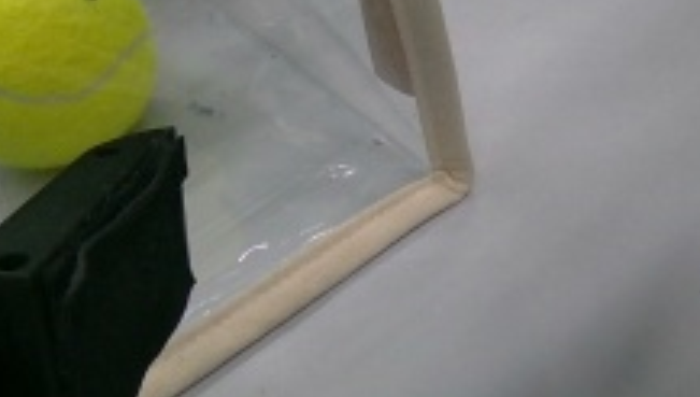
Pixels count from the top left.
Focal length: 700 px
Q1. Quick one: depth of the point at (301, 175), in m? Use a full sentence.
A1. Along the camera's viewing axis, the point at (301, 175) is 0.200 meters out.

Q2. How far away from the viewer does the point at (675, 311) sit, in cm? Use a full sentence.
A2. The point at (675, 311) has a depth from the camera of 14.7 centimeters.

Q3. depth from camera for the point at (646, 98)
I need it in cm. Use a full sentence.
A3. Relative to the camera, the point at (646, 98) sits at a depth of 19.8 centimeters.

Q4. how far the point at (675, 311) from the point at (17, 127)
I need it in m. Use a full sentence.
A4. The point at (675, 311) and the point at (17, 127) are 0.169 meters apart.

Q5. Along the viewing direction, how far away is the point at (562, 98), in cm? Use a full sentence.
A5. Looking through the camera, the point at (562, 98) is about 20.4 centimeters away.

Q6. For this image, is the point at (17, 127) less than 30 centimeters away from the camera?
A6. yes

